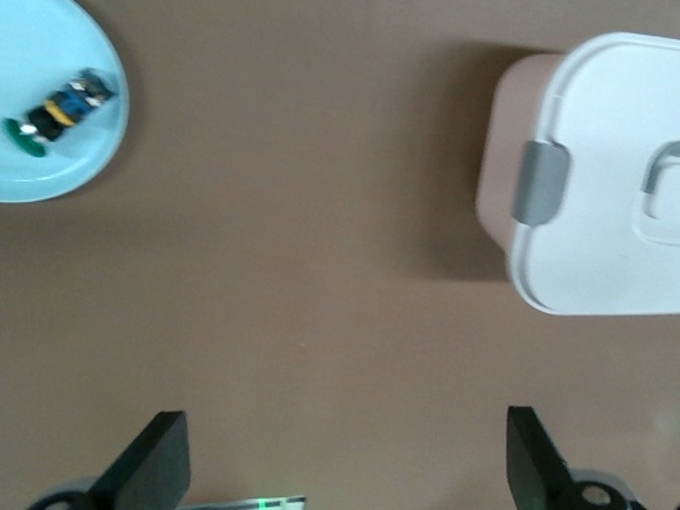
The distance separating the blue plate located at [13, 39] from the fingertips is 17.0 in.
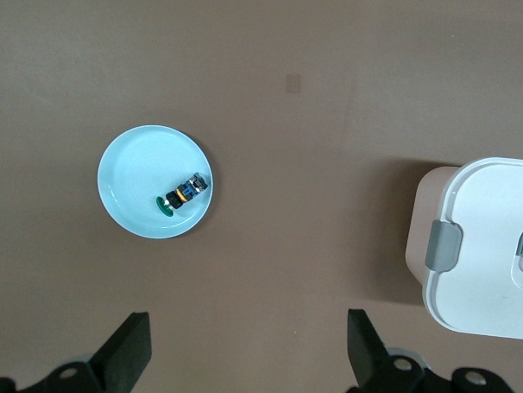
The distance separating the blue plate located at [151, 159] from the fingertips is 17.3 in.
